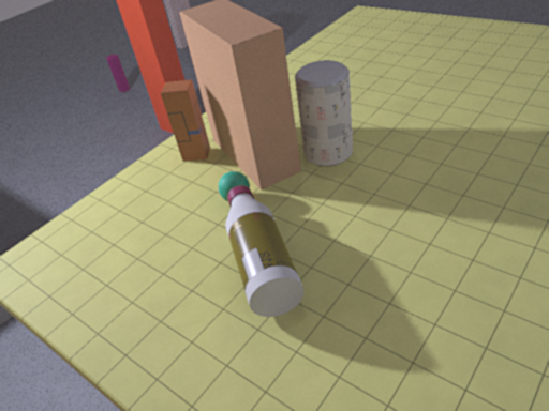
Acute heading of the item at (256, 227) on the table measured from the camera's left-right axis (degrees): 74
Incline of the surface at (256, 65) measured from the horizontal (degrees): 90
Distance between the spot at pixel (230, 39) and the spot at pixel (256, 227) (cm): 20.1
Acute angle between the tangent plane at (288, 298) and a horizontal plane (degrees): 90
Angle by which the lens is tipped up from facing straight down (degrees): 50
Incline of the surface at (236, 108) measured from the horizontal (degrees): 90
